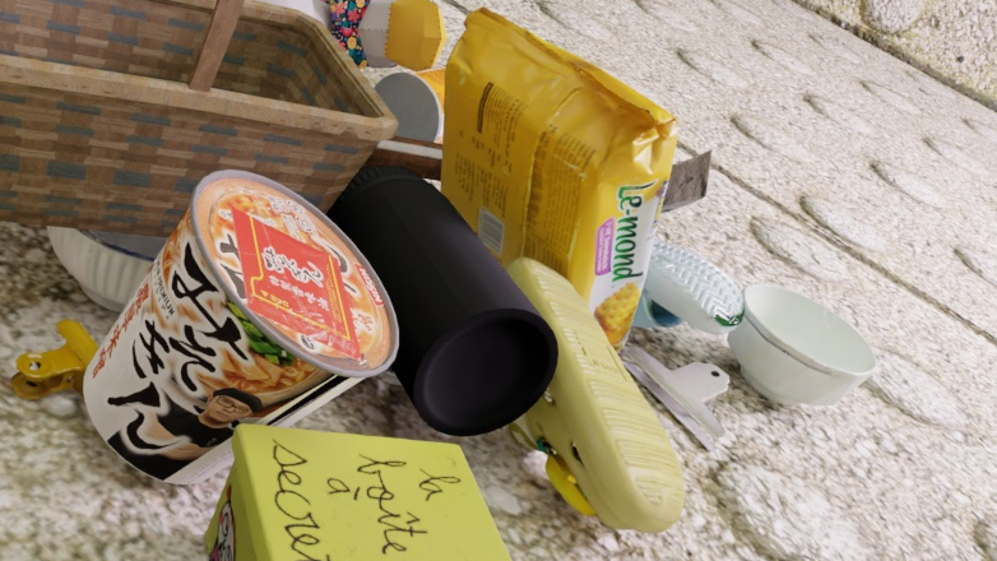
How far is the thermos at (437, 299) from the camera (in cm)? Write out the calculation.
Opposite edges: (345, 189), (521, 416)
True size parallel to the image plane ≈ 17.4 cm
Size in the image = √((521 - 345)² + (416 - 189)²) = 287 px
Focal length ≈ 1170 px
Depth = focal length · true size / size in the image = 1170 · 17.4 / 287 = 70.9 cm
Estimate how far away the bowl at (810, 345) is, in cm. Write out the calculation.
Opposite edges: (729, 345), (868, 345)
True size parallel to the image plane ≈ 11.0 cm
Size in the image = 868 - 729 = 139 px
Depth = focal length · true size / size in the image = 1170 · 11.0 / 139 = 92.6 cm
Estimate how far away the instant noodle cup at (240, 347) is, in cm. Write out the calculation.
Opposite edges: (324, 212), (159, 480)
True size parallel to the image plane ≈ 15.5 cm
Size in the image = √((324 - 159)² + (480 - 212)²) = 315 px
Depth = focal length · true size / size in the image = 1170 · 15.5 / 315 = 57.6 cm
